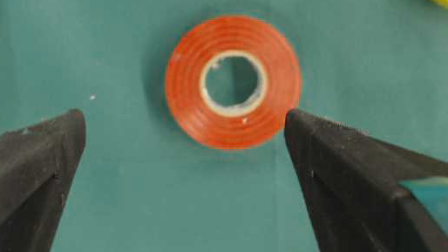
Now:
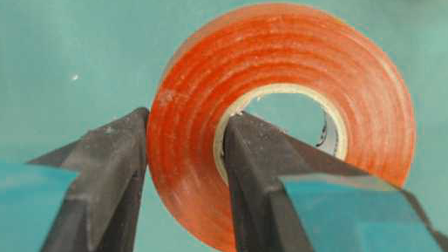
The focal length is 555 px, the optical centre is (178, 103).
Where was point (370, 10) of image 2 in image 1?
[399, 29]
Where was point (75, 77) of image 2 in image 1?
[91, 97]
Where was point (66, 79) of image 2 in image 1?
[82, 98]
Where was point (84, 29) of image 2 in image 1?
[102, 45]
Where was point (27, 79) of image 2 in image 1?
[42, 97]
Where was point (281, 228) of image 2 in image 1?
on the gripper
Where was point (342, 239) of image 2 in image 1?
moved
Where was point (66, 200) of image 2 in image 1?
on the gripper
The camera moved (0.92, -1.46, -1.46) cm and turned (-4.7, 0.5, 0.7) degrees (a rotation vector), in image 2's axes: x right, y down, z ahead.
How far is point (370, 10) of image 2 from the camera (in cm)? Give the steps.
Same point in image 1: (399, 29)
Lens distortion: small
Corrected for the turn = (399, 29) rotated by (4.7, -0.5, -0.7) degrees = (395, -20)
Disparity in y = -20 − 10 = -30 px
Pixels from centre = -20 − 103 = -123 px
Depth = (focal length × move down − pixels from centre × move ahead) / disparity = (555 × (-1.46) − (-123) × (-1.46)) / (-30) = (-810.3 − 179.58) / (-30) = -989.88 / (-30) = 33.0 cm
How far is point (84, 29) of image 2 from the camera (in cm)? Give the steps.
Same point in image 1: (102, 45)
Lens distortion: small
Corrected for the turn = (102, 45) rotated by (4.7, -0.5, -0.7) degrees = (95, -1)
Disparity in y = -1 − 29 = -30 px
Pixels from centre = -1 − 103 = -104 px
Depth = (focal length × move down − pixels from centre × move ahead) / disparity = (555 × (-1.46) − (-104) × (-1.46)) / (-30) = (-810.3 − 151.84) / (-30) = -962.14 / (-30) = 32.1 cm
